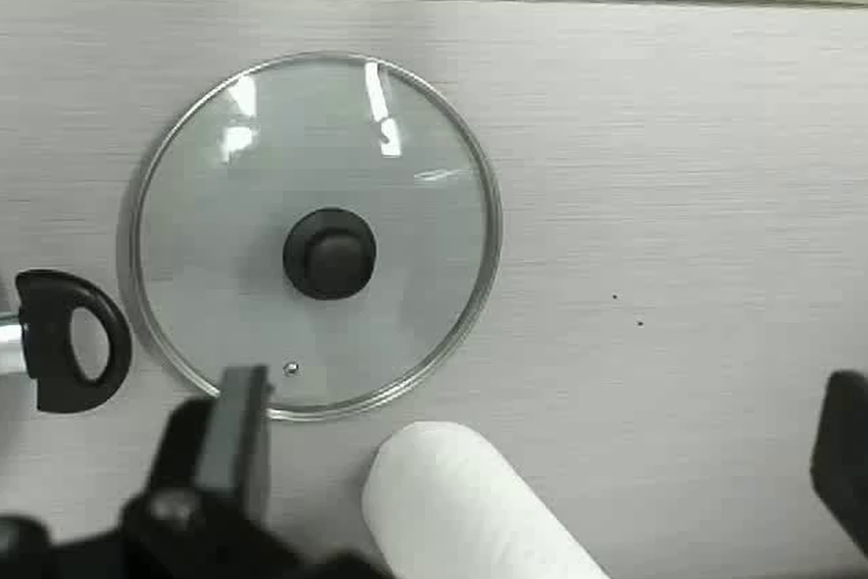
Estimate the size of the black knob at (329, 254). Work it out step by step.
True size ≈ 5.7 cm
Edge pixels: (329, 207), (329, 299)
Apparent size = 299 - 207 = 92 px
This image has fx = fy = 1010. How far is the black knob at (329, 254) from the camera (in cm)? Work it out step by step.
Depth = focal length * true size / apparent size = 1010 * 5.7 / 92 = 62.6 cm
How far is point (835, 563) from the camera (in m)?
0.865
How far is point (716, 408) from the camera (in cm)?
78.3
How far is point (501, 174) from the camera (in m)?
0.680
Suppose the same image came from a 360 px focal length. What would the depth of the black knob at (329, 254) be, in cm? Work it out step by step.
Depth = focal length * true size / apparent size = 360 * 5.7 / 92 = 22.3 cm
